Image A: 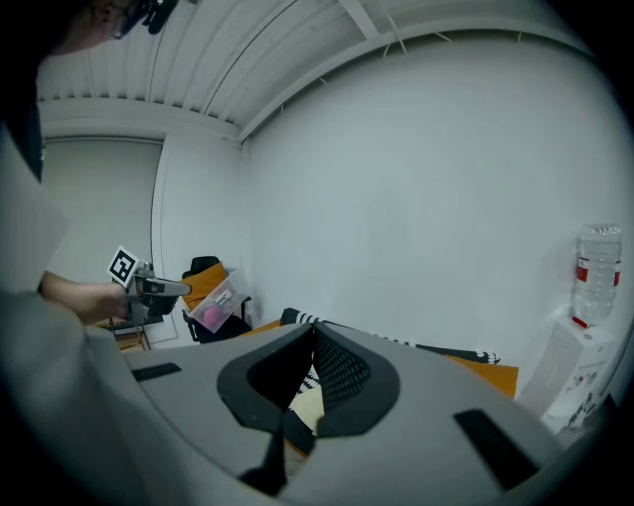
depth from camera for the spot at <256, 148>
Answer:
Approximately 165 centimetres
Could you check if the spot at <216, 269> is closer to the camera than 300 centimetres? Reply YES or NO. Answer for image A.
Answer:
YES
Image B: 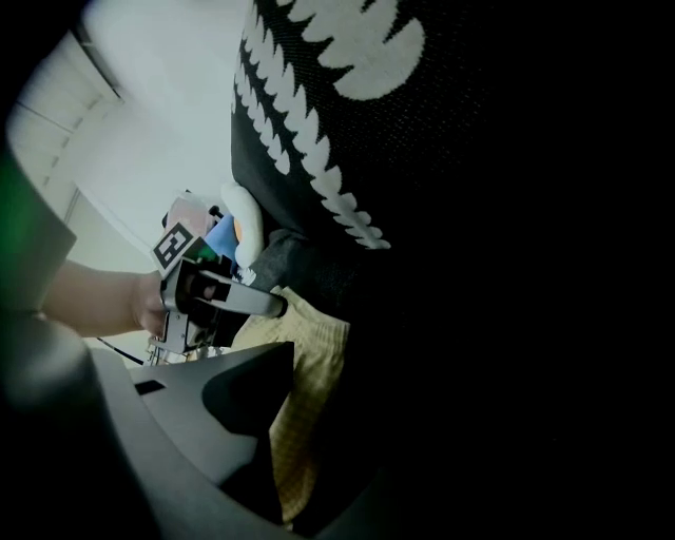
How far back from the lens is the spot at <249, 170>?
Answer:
Approximately 26 centimetres
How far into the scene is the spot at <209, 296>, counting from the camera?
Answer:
Approximately 14 centimetres
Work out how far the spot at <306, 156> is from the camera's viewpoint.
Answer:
Approximately 11 centimetres
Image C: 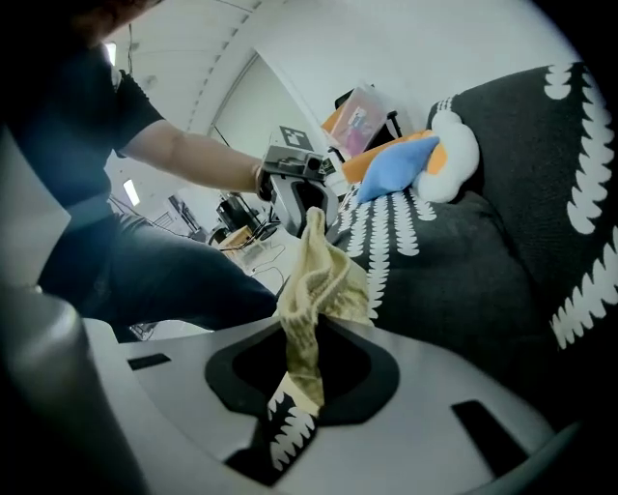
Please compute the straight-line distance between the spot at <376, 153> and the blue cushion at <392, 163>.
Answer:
Approximately 42 centimetres
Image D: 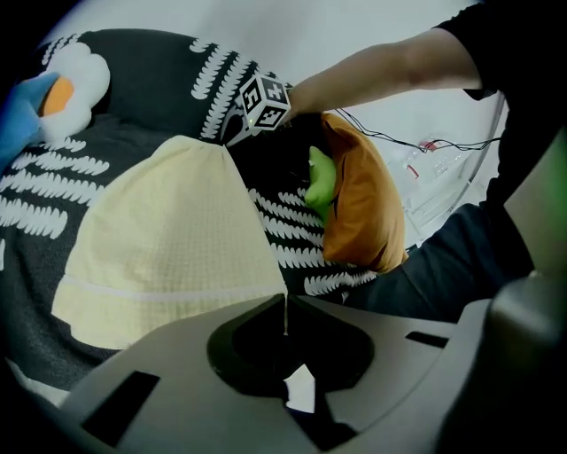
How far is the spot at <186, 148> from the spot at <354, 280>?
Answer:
Approximately 52 centimetres
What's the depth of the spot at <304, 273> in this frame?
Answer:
Approximately 25 centimetres
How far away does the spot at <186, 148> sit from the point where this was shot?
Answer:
Approximately 23 centimetres
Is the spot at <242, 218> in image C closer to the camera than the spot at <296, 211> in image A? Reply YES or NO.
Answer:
NO
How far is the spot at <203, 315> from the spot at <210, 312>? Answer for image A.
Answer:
Approximately 7 centimetres
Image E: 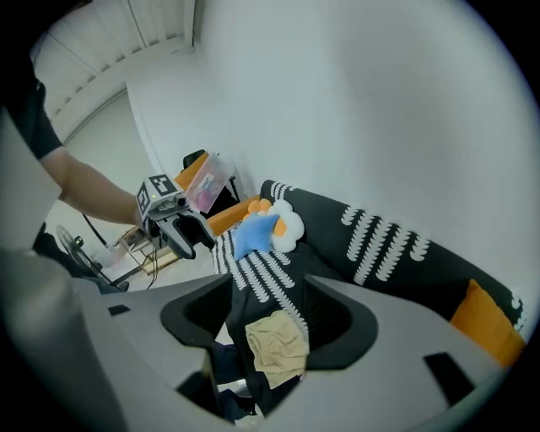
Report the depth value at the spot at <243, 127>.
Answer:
Approximately 103 centimetres
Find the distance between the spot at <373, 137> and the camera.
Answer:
Approximately 27 centimetres
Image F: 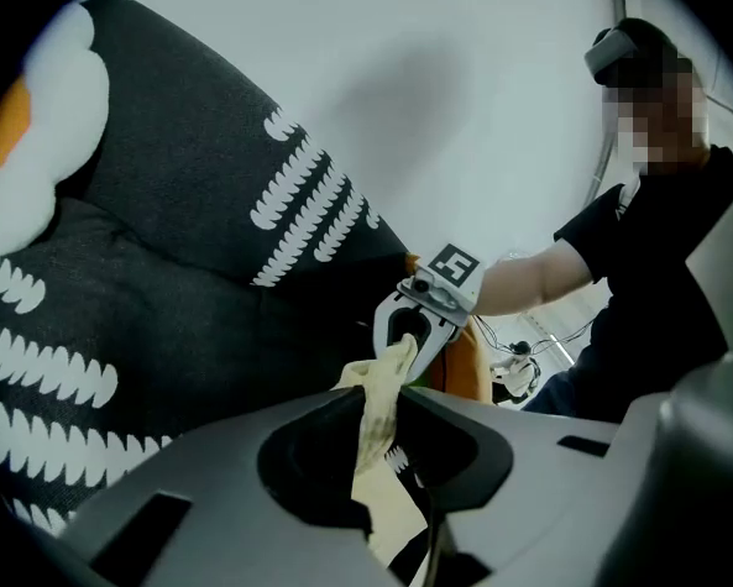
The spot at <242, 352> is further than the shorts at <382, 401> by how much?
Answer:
Approximately 14 centimetres
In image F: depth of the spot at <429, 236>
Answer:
Approximately 62 centimetres
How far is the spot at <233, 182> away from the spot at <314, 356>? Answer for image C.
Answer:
Approximately 31 centimetres
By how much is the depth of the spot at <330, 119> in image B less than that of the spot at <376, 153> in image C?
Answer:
66 centimetres
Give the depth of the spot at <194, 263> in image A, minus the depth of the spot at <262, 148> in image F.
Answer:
112 centimetres
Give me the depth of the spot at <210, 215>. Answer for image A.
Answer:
Approximately 152 centimetres
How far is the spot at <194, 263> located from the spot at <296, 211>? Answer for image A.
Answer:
Approximately 124 centimetres
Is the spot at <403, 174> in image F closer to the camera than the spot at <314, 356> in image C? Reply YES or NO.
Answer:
NO
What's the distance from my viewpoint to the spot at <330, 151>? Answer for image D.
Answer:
Approximately 41 centimetres
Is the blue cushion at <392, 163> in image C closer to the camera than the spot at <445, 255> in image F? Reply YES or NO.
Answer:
NO
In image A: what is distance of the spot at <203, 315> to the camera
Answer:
Approximately 106 centimetres
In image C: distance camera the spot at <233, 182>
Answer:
Approximately 26 centimetres
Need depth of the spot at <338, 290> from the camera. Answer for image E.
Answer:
Approximately 7 centimetres
